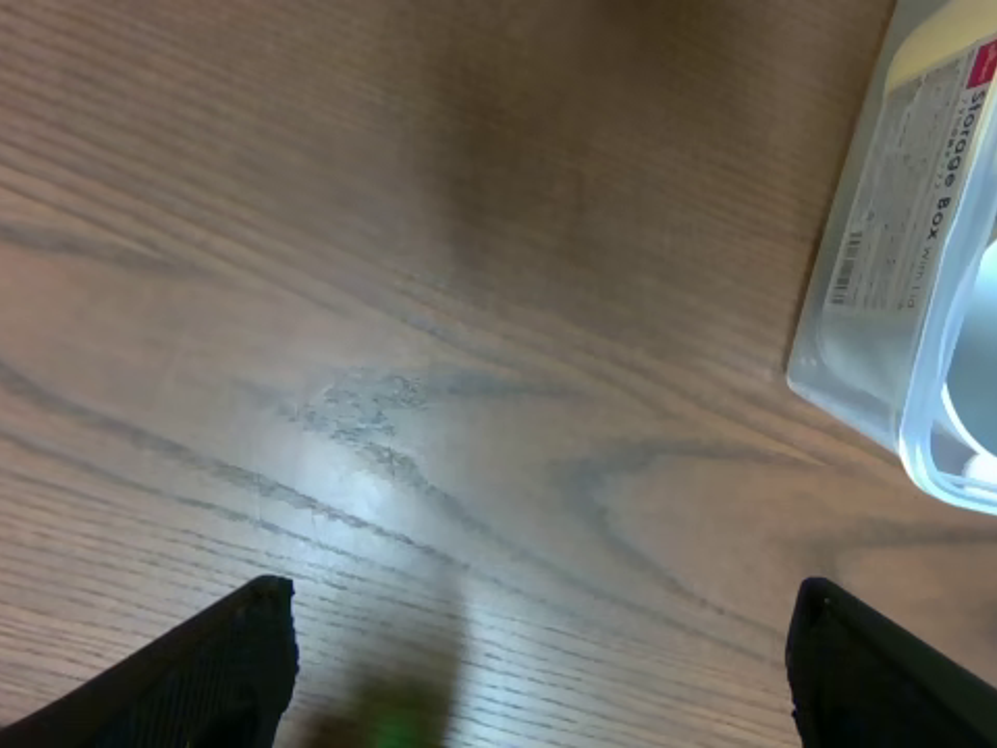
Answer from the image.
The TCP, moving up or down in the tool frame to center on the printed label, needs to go 1.4 inches up.
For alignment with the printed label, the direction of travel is right.
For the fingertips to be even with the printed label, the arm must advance 5.3 inches.
